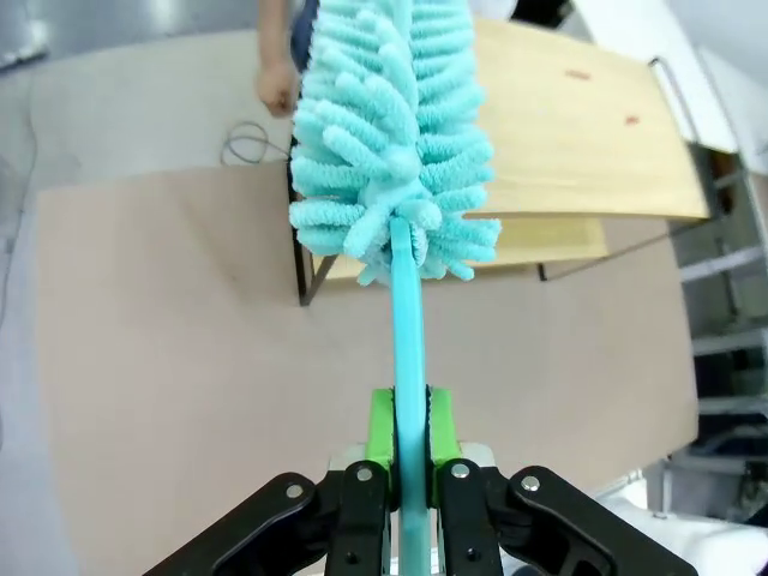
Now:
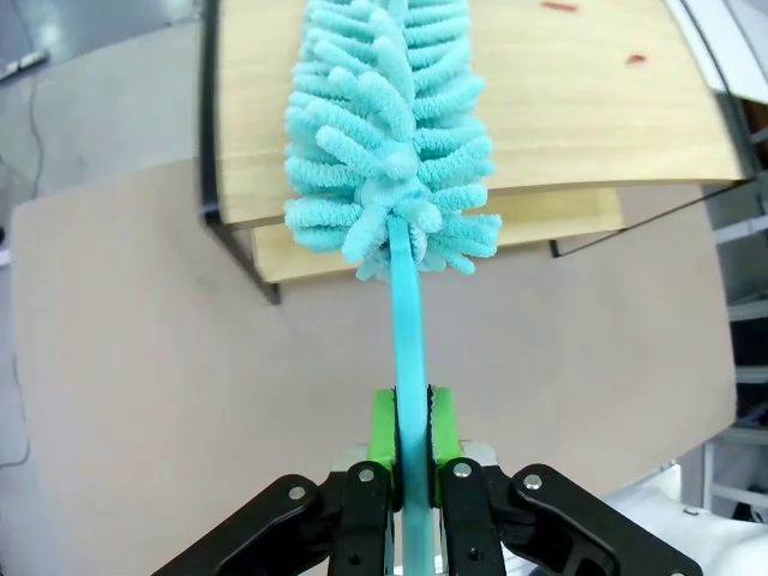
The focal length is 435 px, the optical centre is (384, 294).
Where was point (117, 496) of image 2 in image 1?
[125, 485]
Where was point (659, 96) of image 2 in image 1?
[645, 149]
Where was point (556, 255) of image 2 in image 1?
[543, 279]
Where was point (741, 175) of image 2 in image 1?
[705, 214]
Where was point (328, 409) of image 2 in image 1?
[338, 406]
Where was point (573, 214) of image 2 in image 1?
[563, 241]
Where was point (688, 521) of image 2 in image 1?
[657, 524]
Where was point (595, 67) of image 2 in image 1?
[600, 125]
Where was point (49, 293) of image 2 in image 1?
[71, 281]
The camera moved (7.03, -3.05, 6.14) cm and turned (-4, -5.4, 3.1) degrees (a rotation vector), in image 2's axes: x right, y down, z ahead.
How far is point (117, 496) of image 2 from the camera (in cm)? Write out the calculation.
In image 1: (125, 485)
Lens distortion: too large to triangulate
Estimated depth ≈ 46.3 cm
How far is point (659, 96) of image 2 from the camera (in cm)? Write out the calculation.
In image 1: (645, 149)
Lens distortion: too large to triangulate
Estimated depth ≈ 25.2 cm
